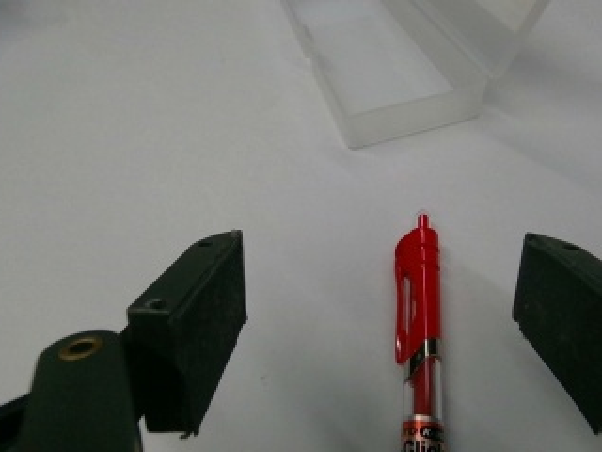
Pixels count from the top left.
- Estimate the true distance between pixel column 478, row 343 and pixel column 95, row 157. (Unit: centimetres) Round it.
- 21 cm.
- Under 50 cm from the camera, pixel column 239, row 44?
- Yes.
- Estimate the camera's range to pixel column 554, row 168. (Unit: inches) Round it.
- 7 in.
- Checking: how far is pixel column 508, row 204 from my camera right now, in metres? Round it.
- 0.16 m.
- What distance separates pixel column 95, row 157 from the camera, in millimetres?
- 224 mm.
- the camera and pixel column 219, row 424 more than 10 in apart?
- No.
